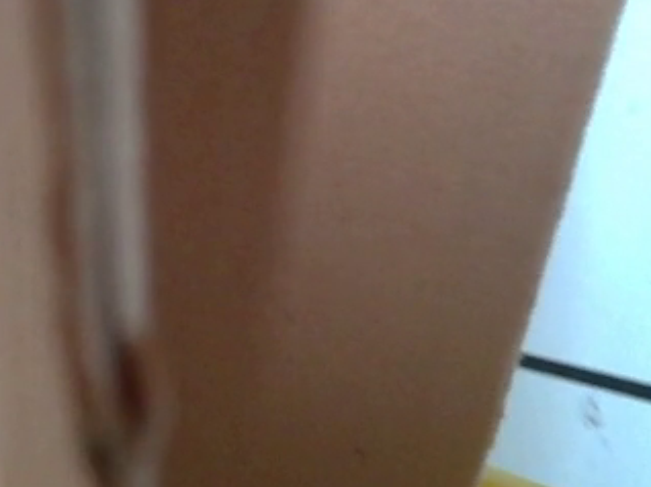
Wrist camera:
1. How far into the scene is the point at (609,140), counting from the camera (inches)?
8.1
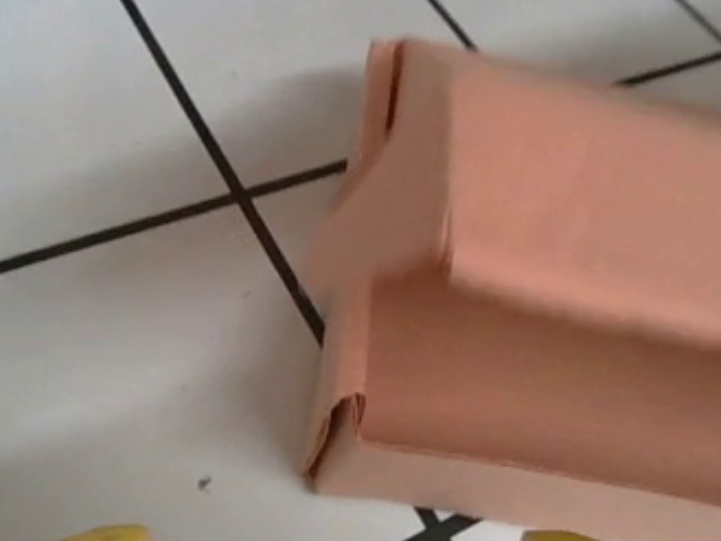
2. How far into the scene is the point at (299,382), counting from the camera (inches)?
8.0
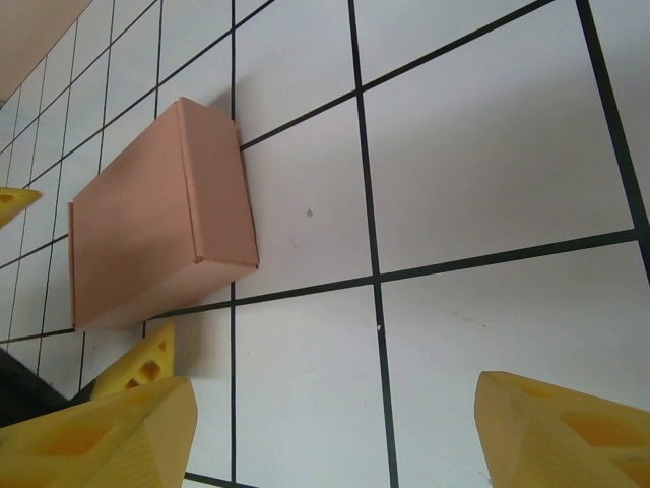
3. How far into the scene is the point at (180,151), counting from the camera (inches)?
8.8
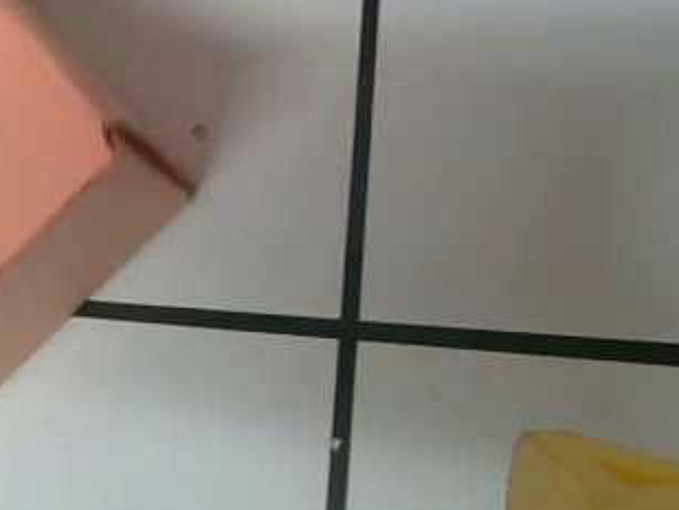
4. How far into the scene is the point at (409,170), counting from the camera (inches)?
7.1
